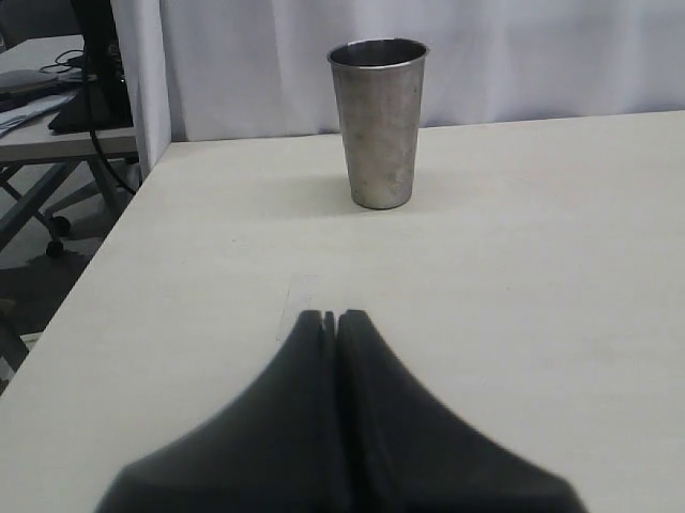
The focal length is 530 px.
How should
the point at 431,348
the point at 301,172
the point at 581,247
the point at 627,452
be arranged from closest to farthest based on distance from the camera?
the point at 627,452
the point at 431,348
the point at 581,247
the point at 301,172

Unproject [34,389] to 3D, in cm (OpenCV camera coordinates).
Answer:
(-20.6, 10.6, 35.9)

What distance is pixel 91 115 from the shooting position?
71.4cm

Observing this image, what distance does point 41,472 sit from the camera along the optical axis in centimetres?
30.6

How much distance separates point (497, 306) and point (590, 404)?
0.096 metres

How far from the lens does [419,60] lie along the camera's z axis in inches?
17.27

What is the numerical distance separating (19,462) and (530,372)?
1.037 feet

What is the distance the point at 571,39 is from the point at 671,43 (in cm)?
12.3

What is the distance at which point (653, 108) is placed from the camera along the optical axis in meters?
0.678

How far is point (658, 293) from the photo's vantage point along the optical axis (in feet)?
1.292

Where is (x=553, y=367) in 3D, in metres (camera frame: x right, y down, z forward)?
(0.139, 0.087, 0.345)

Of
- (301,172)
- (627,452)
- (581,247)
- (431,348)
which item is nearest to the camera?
(627,452)

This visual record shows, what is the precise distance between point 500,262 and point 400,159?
13.1 centimetres

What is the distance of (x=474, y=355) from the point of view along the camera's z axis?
358 millimetres

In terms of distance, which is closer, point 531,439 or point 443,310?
point 531,439

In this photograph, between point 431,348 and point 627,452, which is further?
point 431,348

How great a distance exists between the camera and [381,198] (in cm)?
51.2

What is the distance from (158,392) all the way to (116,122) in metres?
0.491

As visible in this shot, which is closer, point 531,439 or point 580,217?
point 531,439

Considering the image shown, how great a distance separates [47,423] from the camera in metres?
0.335

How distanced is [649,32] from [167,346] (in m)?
0.632

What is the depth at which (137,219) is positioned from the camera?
21.04 inches

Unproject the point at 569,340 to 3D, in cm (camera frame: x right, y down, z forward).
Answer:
(15.6, 7.4, 36.2)
